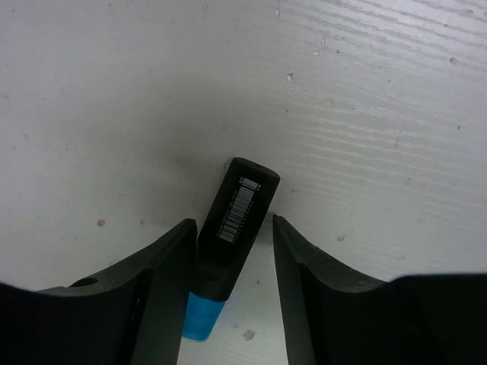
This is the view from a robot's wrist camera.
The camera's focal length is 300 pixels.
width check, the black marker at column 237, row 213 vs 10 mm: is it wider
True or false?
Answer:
True
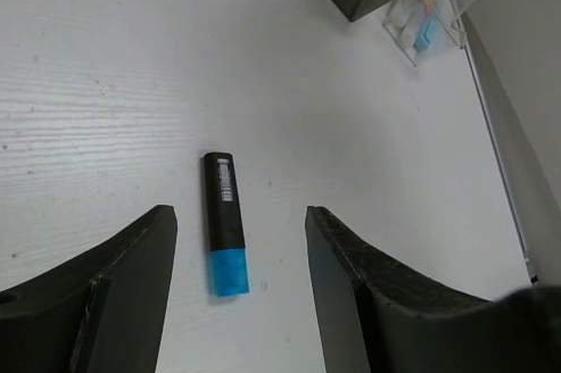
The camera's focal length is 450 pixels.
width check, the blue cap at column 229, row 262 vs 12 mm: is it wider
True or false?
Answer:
True
